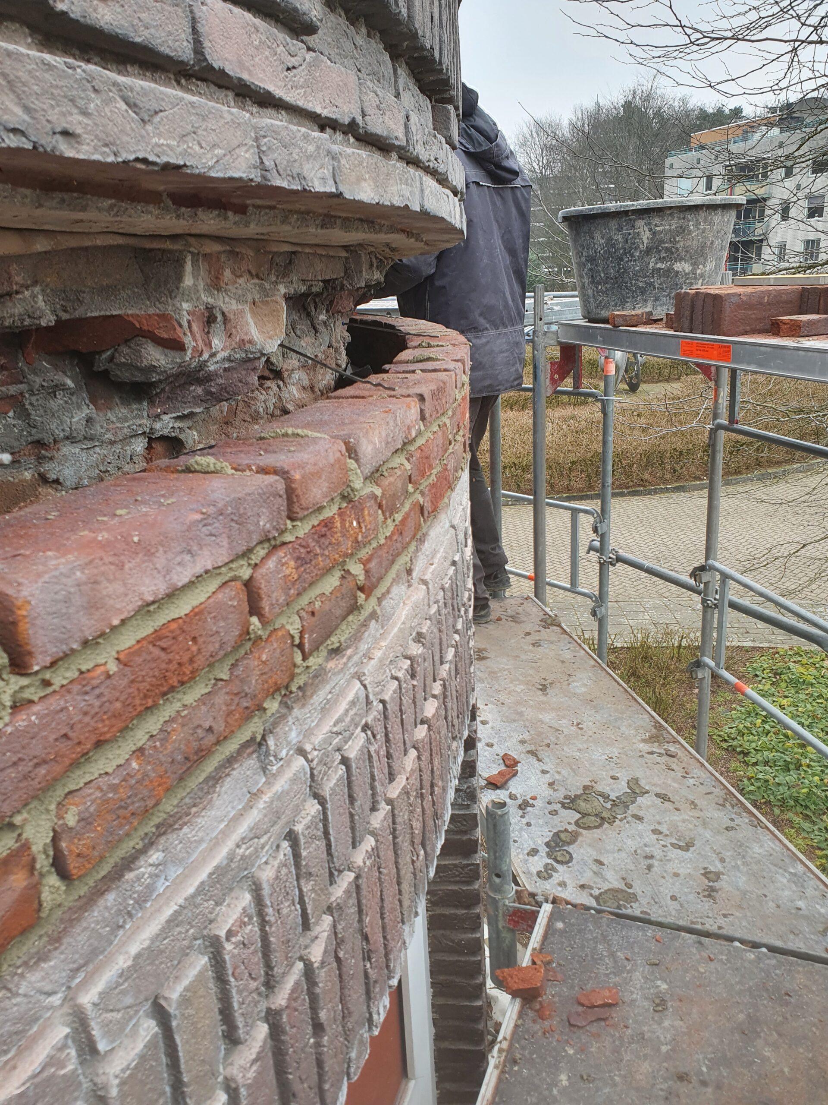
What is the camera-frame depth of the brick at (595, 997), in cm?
123.0
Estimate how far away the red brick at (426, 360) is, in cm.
124.4
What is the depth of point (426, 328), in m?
1.913
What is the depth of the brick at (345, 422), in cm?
75.1
